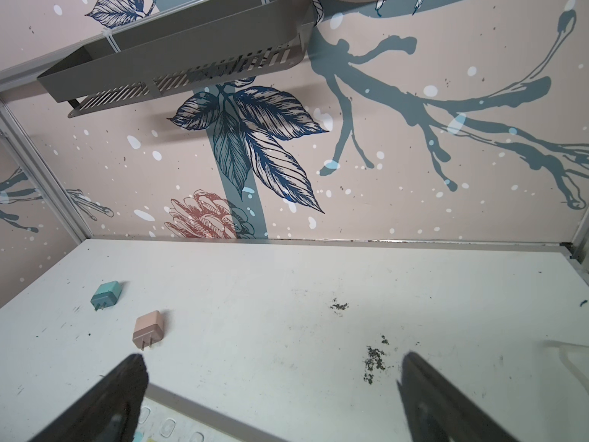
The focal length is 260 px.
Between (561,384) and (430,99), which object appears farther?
(430,99)

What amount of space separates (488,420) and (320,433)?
290 millimetres

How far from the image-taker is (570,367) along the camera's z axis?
12.55 inches

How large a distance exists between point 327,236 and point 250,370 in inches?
12.30

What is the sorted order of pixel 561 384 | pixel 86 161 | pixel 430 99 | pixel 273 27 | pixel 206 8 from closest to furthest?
pixel 273 27 < pixel 561 384 < pixel 206 8 < pixel 430 99 < pixel 86 161

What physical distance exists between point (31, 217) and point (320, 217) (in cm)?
80.1

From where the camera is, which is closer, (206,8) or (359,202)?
(206,8)

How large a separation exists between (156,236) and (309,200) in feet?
1.56

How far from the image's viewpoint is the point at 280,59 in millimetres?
287

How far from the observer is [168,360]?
1.282 ft

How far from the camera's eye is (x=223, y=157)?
550 millimetres

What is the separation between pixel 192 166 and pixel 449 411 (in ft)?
1.97

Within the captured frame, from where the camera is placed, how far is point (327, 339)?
384mm

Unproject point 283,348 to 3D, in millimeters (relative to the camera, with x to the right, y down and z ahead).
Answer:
(-17, 176, 382)

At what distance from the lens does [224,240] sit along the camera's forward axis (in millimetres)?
656

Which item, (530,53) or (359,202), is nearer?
(530,53)

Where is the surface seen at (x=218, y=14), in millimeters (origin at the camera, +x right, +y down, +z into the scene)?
(-109, -276, 357)

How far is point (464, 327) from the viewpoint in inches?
14.63

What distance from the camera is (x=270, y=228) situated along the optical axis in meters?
0.62

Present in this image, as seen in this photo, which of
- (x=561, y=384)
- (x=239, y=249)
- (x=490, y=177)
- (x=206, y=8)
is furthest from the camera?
(x=239, y=249)

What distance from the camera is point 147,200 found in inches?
26.15

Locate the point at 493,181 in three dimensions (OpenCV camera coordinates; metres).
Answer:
(0.325, -0.061, 0.454)

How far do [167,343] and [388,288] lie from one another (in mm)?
376
